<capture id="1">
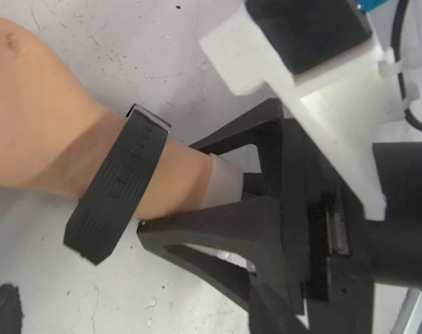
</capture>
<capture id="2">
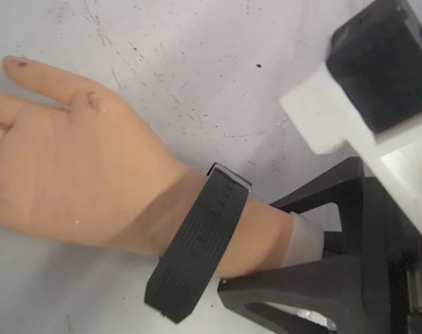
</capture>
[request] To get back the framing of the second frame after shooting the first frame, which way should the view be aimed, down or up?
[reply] Up
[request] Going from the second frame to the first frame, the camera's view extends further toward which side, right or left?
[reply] Right
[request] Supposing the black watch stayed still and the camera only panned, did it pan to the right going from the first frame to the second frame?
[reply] No
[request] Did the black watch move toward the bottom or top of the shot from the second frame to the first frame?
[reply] Top
